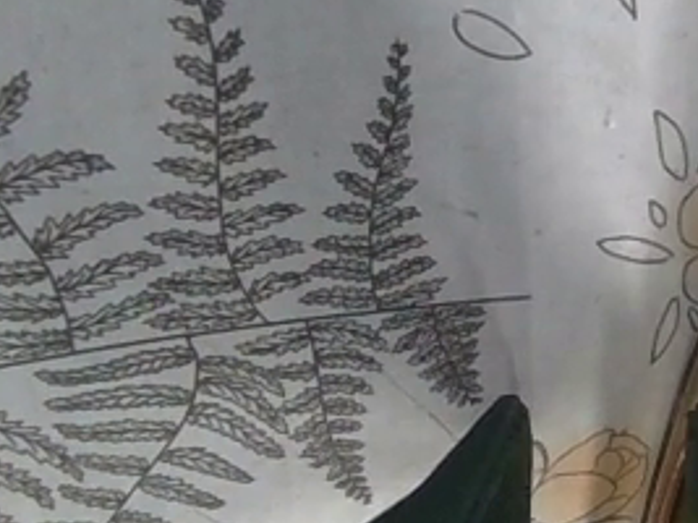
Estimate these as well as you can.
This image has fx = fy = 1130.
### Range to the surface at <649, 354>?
151 millimeters

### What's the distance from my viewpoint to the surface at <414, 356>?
143 millimeters

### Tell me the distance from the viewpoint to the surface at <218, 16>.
120 millimeters

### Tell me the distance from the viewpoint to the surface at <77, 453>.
139 millimeters

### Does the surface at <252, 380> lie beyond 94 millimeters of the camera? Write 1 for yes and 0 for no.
1

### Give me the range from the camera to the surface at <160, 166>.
126 millimeters

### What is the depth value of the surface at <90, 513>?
143 millimeters

